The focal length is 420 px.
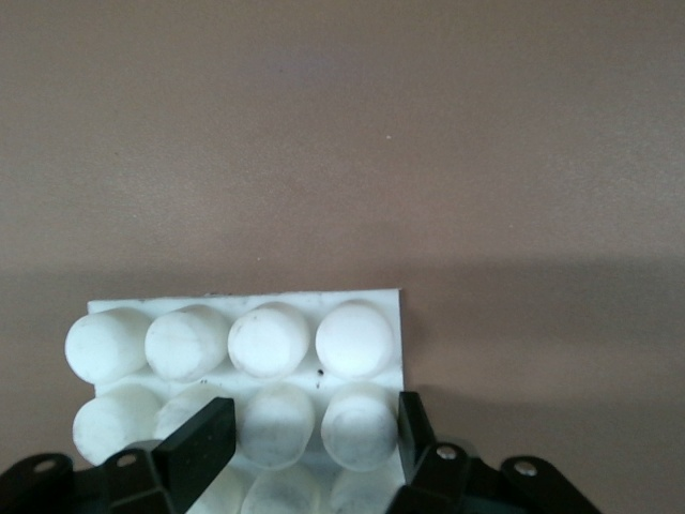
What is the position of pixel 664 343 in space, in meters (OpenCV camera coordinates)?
(0.115, 0.030, 0.147)

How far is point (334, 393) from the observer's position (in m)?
0.15

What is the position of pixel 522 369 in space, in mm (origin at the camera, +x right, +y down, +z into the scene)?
(66, 42, 154)

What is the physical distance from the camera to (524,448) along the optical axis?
0.510 ft

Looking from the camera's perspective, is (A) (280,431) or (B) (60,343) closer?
(A) (280,431)

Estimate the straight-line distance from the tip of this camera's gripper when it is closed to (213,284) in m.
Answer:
0.07

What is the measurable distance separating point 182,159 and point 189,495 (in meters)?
0.12

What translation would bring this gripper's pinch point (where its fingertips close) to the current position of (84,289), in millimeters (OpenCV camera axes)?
(-100, -47, 10)

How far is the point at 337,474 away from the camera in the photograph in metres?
0.16

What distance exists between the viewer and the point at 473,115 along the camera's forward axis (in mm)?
151

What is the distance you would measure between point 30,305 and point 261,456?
0.12 meters

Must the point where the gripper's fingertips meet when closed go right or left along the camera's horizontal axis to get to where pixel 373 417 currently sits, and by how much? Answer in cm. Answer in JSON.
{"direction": "right", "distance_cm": 2.0}

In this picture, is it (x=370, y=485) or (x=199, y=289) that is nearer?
(x=370, y=485)

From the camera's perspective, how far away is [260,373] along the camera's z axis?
143mm

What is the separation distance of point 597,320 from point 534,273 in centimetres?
2.8

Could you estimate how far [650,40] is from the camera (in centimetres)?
14.3

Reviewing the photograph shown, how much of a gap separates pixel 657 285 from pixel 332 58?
0.14m

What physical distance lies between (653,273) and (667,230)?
16 mm

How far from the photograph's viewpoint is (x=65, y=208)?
6.79 inches

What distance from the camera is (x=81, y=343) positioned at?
14.9 cm

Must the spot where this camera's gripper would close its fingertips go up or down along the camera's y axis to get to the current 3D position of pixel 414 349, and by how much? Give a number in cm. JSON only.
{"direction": "up", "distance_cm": 2.5}

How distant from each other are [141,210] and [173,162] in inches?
0.94

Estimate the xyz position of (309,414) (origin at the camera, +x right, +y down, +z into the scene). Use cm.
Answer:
(-1.3, 5.7, 15.2)

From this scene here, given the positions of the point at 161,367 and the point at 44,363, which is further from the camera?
the point at 44,363

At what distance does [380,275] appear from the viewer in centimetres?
15.8
